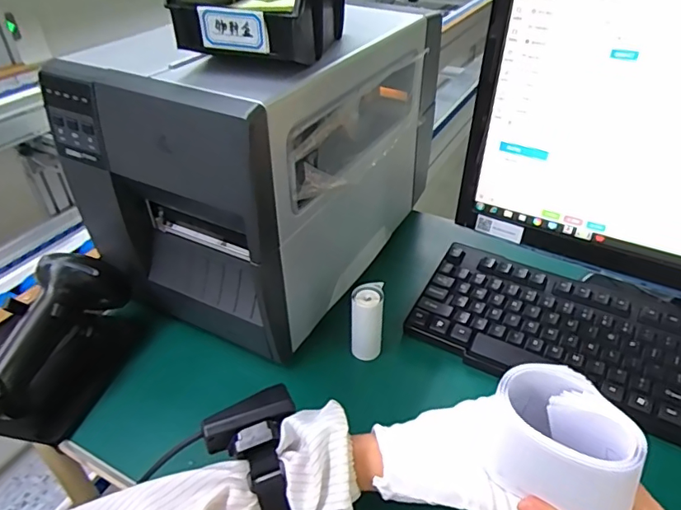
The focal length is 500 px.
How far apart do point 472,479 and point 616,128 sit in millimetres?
337

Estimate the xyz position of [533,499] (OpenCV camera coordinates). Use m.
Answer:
(0.126, 0.160, 0.325)

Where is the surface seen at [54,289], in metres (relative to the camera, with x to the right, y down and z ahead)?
(-0.311, 0.038, 0.557)

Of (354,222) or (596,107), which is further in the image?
(354,222)

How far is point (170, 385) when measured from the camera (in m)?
0.632

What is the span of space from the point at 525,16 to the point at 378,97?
0.270 metres

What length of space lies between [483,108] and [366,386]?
324 millimetres

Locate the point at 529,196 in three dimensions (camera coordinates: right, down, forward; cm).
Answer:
(20.2, -6.3, 53.1)

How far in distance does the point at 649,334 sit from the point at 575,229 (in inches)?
5.08

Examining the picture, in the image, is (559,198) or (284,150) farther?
(559,198)

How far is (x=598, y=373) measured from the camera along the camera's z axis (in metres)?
0.478

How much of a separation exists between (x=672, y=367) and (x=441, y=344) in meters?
0.221

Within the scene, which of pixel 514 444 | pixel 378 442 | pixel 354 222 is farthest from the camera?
pixel 354 222

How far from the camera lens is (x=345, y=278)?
24.19 inches

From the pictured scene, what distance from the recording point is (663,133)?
442 mm

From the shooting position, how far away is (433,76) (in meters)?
0.684

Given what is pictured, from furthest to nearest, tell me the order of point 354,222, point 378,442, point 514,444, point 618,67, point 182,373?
point 182,373
point 354,222
point 618,67
point 378,442
point 514,444

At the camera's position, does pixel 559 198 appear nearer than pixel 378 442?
No

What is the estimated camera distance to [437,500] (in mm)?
351

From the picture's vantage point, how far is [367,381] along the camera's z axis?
1.820 feet

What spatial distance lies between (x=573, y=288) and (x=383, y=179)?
0.820ft

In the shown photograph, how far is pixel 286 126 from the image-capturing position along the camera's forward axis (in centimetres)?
39.0

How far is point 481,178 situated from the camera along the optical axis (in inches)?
21.82
